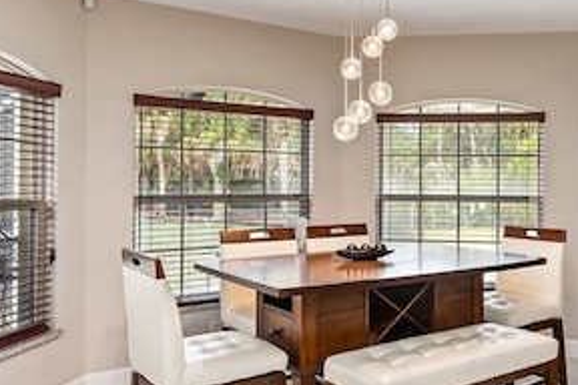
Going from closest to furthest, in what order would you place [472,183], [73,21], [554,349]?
[554,349] → [73,21] → [472,183]

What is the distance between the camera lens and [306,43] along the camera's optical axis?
4891 millimetres

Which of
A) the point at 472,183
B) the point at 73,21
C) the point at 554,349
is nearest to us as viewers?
the point at 554,349

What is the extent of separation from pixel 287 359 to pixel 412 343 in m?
0.54

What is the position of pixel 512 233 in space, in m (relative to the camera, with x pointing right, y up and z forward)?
(1.45, -0.27, 3.92)

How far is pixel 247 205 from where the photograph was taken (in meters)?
4.73

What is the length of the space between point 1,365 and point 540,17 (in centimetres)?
383

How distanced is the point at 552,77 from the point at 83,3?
325 centimetres

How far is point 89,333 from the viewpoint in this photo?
4.16 metres

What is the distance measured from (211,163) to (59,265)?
1193mm

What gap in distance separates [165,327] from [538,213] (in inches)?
127

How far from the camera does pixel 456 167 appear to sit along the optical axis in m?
4.89

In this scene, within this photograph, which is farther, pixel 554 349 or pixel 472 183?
pixel 472 183

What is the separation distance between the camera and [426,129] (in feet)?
16.2

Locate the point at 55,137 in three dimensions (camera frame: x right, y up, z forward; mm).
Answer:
(-1282, 318, 3855)

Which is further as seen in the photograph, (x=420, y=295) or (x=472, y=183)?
(x=472, y=183)

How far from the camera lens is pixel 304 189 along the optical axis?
4.95 meters

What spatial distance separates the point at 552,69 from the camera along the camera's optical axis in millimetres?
4539

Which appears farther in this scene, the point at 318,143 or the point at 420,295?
the point at 318,143

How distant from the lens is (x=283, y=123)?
16.0 feet

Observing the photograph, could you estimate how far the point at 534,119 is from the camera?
4606 mm

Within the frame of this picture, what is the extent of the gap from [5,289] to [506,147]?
11.3 ft

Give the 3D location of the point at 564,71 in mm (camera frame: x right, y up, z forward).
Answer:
(2092, 922, 4506)
